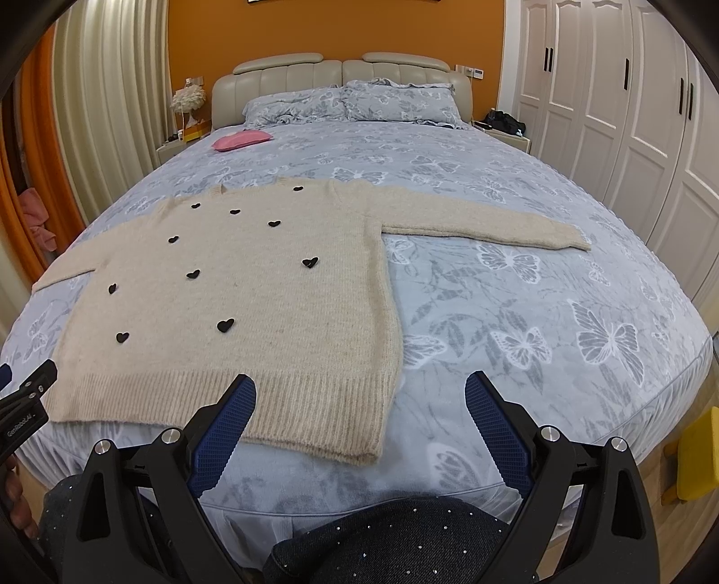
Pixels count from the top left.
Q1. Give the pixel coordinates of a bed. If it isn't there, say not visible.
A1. (539,315)

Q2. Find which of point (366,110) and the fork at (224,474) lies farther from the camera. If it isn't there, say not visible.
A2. not visible

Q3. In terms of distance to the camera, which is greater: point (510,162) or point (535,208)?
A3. point (510,162)

